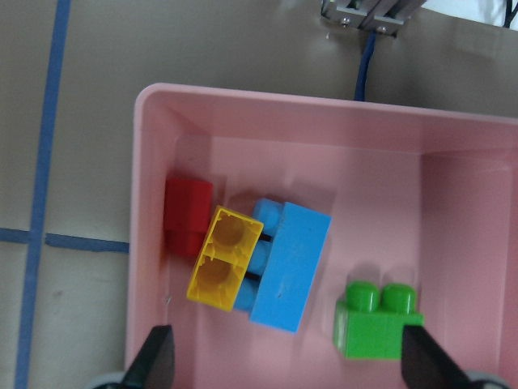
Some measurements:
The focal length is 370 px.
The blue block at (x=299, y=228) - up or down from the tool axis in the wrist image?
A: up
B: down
A: up
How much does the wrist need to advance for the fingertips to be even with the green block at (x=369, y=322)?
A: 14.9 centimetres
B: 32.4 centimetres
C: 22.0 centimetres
A: 14.9 centimetres
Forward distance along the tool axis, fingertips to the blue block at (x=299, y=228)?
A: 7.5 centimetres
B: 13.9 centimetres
B: 13.9 centimetres
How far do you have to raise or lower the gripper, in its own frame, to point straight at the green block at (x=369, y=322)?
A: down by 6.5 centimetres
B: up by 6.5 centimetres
A: down by 6.5 centimetres
